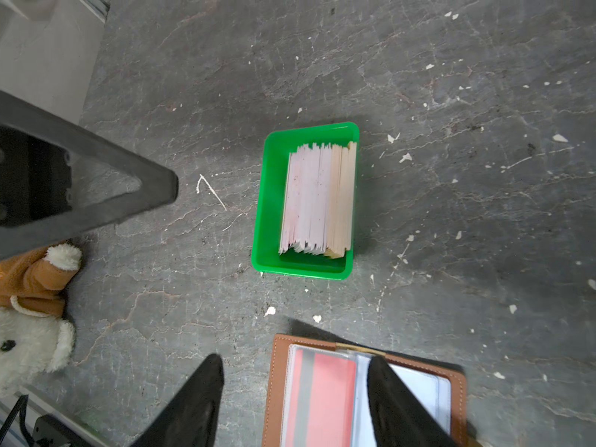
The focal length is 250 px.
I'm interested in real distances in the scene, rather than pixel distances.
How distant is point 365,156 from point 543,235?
0.15 m

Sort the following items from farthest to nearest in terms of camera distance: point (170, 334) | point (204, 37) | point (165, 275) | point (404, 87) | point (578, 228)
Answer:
point (204, 37) → point (165, 275) → point (170, 334) → point (404, 87) → point (578, 228)

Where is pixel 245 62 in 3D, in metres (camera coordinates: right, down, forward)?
(-0.073, -0.209, 0.347)

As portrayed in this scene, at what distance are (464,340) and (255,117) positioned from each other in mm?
310

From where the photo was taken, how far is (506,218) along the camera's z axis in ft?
0.67

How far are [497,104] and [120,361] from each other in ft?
1.66

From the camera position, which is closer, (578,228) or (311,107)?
(578,228)

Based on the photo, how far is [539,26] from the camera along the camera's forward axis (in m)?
0.22

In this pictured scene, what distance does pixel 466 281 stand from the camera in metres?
0.21

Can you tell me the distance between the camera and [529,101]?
212 mm

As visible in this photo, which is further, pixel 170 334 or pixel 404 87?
pixel 170 334

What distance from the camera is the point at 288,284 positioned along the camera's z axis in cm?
26.3

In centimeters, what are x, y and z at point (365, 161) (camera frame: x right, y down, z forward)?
(6.9, -5.9, 25.6)

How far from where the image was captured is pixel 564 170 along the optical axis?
195 millimetres

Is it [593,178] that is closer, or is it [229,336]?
[593,178]

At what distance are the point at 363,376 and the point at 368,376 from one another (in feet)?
0.47

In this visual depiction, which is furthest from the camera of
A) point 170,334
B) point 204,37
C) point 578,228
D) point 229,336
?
point 204,37

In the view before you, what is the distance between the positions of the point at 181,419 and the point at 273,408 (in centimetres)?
19.8

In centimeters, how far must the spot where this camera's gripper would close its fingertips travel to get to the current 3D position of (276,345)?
15.1

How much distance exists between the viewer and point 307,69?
0.30 m

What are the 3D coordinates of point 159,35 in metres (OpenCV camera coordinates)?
(-0.244, -0.311, 0.440)

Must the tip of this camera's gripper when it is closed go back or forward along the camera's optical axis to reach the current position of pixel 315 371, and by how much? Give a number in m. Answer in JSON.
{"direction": "forward", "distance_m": 0.128}

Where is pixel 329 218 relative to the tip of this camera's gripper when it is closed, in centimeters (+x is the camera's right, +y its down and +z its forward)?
(2.8, -5.5, 11.3)

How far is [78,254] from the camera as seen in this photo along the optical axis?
382 millimetres

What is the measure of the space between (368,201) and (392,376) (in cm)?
18.5

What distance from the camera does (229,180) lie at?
32.0 cm

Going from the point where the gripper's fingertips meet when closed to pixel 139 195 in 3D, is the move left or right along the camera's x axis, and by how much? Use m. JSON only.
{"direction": "left", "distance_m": 0.076}
